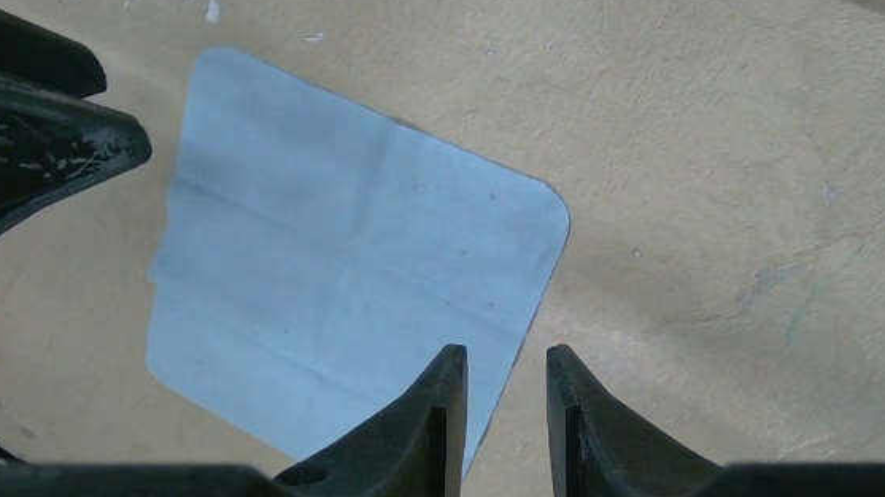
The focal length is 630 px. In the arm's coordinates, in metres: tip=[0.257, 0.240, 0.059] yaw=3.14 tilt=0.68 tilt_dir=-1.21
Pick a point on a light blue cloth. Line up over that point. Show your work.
Light blue cloth: at (339, 243)
Where the gripper would land: (550, 302)
Offset right in the image ≈ -0.073 m
Offset up in the image ≈ 0.015 m
Image right, in the arm's axes = (cos(yaw), sin(yaw)) = (cos(3.14), sin(3.14)) = (-1.000, 0.002)
Image up, in the arm's axes = (-sin(yaw), cos(yaw)) = (-0.002, -1.000)
Move = offset right × image right + offset up × image up = -0.073 × (-1.000, 0.002) + 0.015 × (-0.002, -1.000) = (0.073, -0.015) m
Target = tip + move = (0.257, 0.240) + (0.073, -0.015) = (0.330, 0.225) m
Length of the move = √(0.073² + (-0.015)²) = 0.075 m
Lined up to begin with (within 0.02 m)? 0.075 ≥ 0.02, so no
